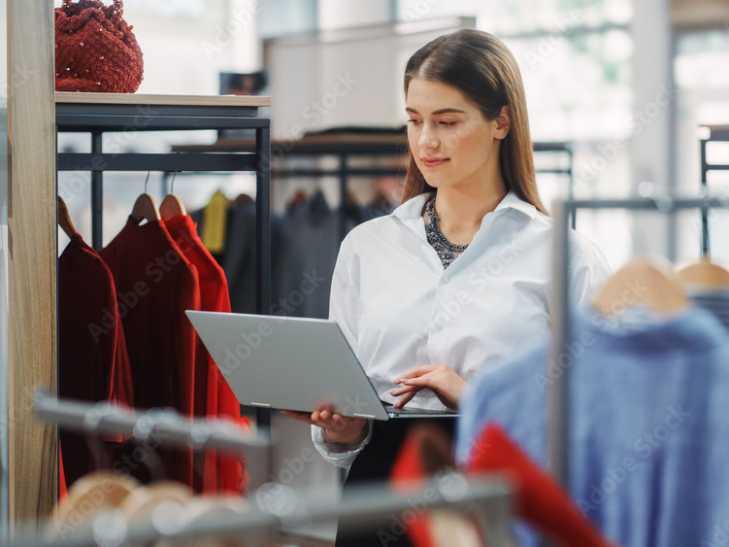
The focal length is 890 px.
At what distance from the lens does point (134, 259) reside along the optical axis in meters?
2.24

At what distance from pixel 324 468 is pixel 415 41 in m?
2.25

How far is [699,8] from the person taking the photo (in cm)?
472

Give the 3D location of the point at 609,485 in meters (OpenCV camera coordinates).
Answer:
(0.24, 0.21, 0.88)

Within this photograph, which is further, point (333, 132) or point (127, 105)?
point (333, 132)

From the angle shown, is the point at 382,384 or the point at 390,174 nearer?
the point at 382,384

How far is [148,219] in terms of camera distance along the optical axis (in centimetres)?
234

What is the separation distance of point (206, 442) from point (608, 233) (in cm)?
437

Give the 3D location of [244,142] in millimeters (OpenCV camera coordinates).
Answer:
(-536, -583, 3943)

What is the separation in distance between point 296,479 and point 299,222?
1180 mm

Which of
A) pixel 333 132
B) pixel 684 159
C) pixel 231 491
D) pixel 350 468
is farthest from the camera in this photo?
pixel 684 159

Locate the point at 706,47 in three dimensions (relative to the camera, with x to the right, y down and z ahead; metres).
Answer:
(1.81, -1.20, 4.71)

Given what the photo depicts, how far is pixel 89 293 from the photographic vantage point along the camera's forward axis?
209 cm

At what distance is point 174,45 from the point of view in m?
5.10

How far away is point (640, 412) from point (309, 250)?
3.01 meters

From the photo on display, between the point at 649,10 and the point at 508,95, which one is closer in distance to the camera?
the point at 508,95

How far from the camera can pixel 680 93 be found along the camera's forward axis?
475 centimetres

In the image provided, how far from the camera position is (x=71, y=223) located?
2281 mm

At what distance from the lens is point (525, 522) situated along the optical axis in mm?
693

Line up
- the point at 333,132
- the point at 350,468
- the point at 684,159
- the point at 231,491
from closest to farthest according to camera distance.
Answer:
the point at 350,468
the point at 231,491
the point at 333,132
the point at 684,159

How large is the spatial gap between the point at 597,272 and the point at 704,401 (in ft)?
2.50

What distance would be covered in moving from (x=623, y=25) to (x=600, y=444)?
4487 mm

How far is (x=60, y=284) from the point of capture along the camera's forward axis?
6.93 feet
